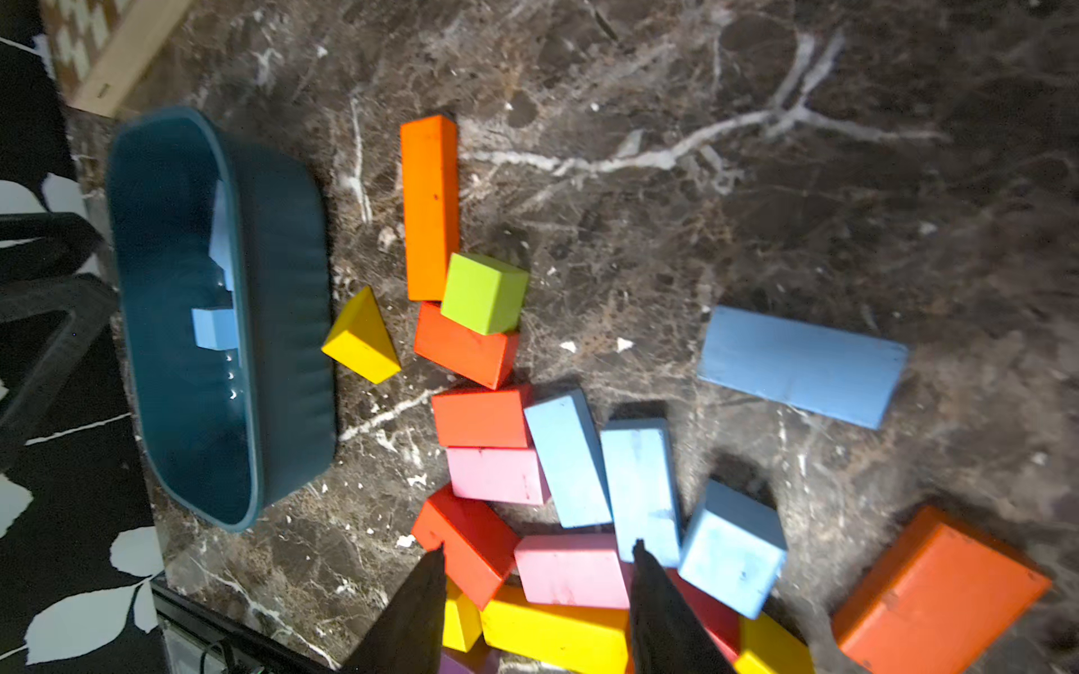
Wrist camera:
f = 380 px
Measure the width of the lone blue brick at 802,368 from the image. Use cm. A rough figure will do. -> My estimate is 3 cm.
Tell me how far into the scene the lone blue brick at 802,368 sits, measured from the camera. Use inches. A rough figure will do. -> The lone blue brick at 802,368 sits about 5 in away.
